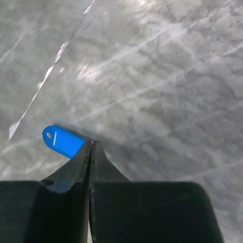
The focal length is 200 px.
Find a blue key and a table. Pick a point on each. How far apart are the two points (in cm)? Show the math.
Blue key: at (62, 140), depth ≈ 16.2 cm
Table: at (176, 76), depth ≈ 13.0 cm
Gap across the image ≈ 9.2 cm
Depth gap = 16.2 − 13.0 = 3.2 cm
Total distance = √(gap across the image² + depth gap²) = √(9.2² + 3.2²) = 9.7 cm
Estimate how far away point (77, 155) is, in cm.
11.1
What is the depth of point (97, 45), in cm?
13.8
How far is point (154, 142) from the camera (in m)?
0.150
